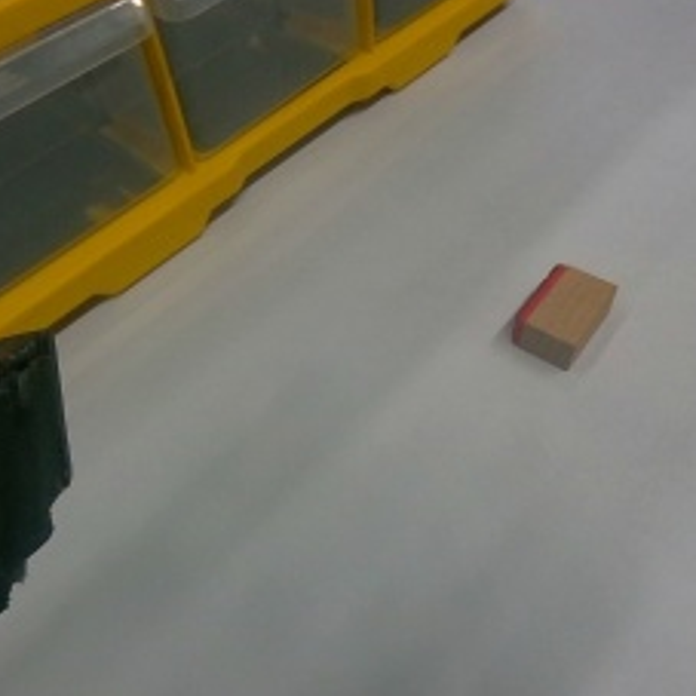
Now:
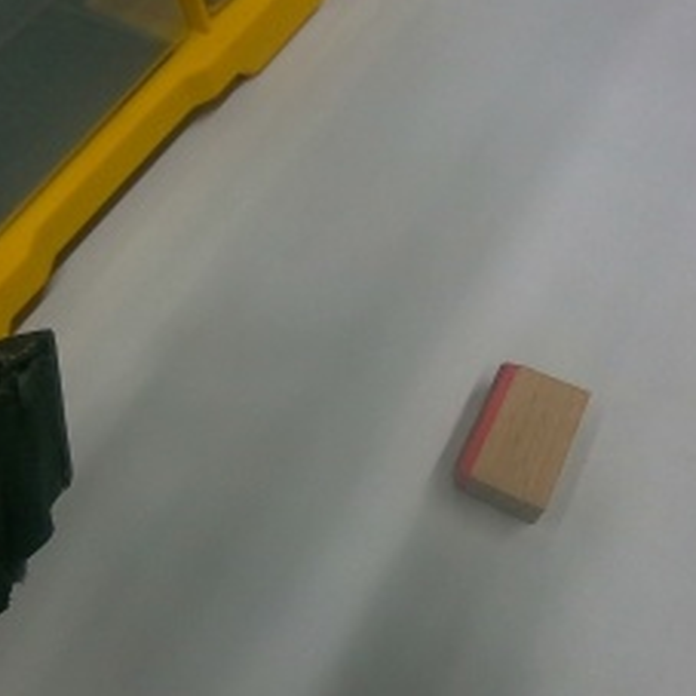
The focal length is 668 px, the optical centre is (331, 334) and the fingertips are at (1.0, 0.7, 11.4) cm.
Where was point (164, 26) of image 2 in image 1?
[341, 45]
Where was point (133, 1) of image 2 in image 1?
[321, 29]
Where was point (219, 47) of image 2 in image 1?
[377, 63]
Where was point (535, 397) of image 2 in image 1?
[577, 284]
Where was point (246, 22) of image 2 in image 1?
[398, 50]
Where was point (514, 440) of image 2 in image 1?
[560, 306]
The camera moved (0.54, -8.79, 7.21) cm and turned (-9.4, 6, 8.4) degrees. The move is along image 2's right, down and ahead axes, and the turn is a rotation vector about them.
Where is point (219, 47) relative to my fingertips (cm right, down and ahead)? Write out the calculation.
In image 1: (377, 63)
Lens distortion: small
With the camera's turn undone = (377, 63) rotated by (9.4, -6, -8.4) degrees = (256, -74)
Parallax in y = -74 - 47 = -121 px
Pixels from centre = -74 - 334 = -408 px
Depth = (focal length * move down - pixels from centre * move ahead) / parallax = (668 * (-8.79) - (-408) * 7.21) / (-121) = (-5871.72 - (-2941.68)) / (-121) = -2930.04 / (-121) = 24.2 cm
Right of the camera = (x - centre x) * depth / focal length = (219 - 331) * 24.2 / 668 = -4.1 cm
Down from the camera = (y - centre y) * depth / focal length = (47 - 334) * 24.2 / 668 = -10.4 cm
Offset = (right, down, depth) - fingertips = (-4.1, -10.4, 24.2) - (1.0, 0.7, 11.4) = (-5.1, -11.1, 12.8) cm
Would the fingertips close on that exact spot? no
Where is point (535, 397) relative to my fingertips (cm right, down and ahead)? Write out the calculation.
In image 1: (577, 284)
Lens distortion: small
With the camera's turn undone = (577, 284) rotated by (9.4, -6, -8.4) degrees = (489, 144)
Parallax in y = 144 - 397 = -253 px
Pixels from centre = 144 - 334 = -190 px
Depth = (focal length * move down - pixels from centre * move ahead) / parallax = (668 * (-8.79) - (-190) * 7.21) / (-253) = (-5871.72 - (-1369.9)) / (-253) = -4501.82 / (-253) = 17.8 cm
Right of the camera = (x - centre x) * depth / focal length = (535 - 331) * 17.8 / 668 = 5.4 cm
Down from the camera = (y - centre y) * depth / focal length = (397 - 334) * 17.8 / 668 = 1.7 cm
Offset = (right, down, depth) - fingertips = (5.4, 1.7, 17.8) - (1.0, 0.7, 11.4) = (4.4, 1.0, 6.4) cm
Would the fingertips close on that exact spot? no
